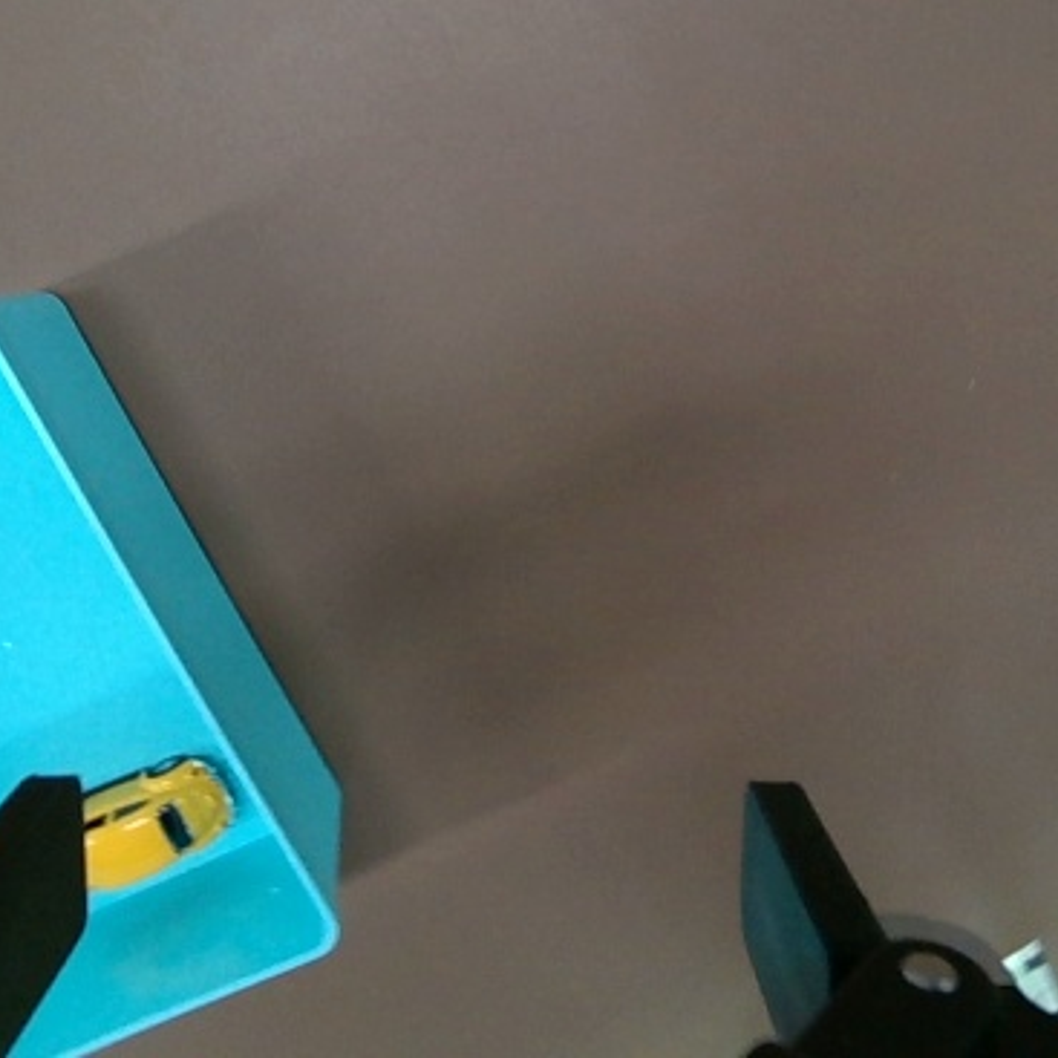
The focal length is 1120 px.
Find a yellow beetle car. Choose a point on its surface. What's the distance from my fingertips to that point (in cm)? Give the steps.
Where the fingertips would meet: pixel (420, 801), depth ≈ 16.4 cm
Yellow beetle car: pixel (157, 814), depth ≈ 51.7 cm
Ahead = object depth - fingertip depth = 51.7 - 16.4 = 35.3 cm
Right of the fingertips ≈ -14.5 cm
Down from the fingertips ≈ 14.0 cm
Total distance = sqrt(ahead^2 + right^2 + down^2) = sqrt(35.3^2 + (-14.5)^2 + 14.0^2) = 40.6 cm
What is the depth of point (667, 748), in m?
0.563
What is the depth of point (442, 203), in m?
0.505
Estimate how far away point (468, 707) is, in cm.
55.8
